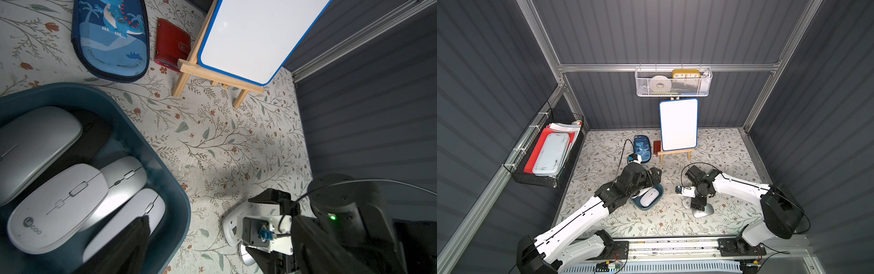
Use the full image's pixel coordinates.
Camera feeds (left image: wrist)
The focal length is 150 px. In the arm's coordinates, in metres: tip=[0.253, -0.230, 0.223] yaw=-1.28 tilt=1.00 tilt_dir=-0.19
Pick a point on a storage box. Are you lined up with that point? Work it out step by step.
Storage box: pixel (165, 170)
Going straight down, the gripper lands at: (148, 210)
Offset right in the image ≈ 0.007 m
Offset up in the image ≈ 0.051 m
Image right, in the arm's axes = (cos(yaw), sin(yaw)) = (cos(-1.28), sin(-1.28)) = (0.287, -0.958)
Image up, in the arm's axes = (-sin(yaw), cos(yaw)) = (0.958, 0.287)
Move = offset right × image right + offset up × image up = 0.007 × (0.287, -0.958) + 0.051 × (0.958, 0.287) = (0.051, 0.008) m
Goal = tip + move = (0.253, -0.230) + (0.051, 0.008) = (0.304, -0.222) m
Distance to move = √(0.051² + 0.008²) = 0.052 m
Lined up (within 0.02 m)? 0.052 ≥ 0.02, so no
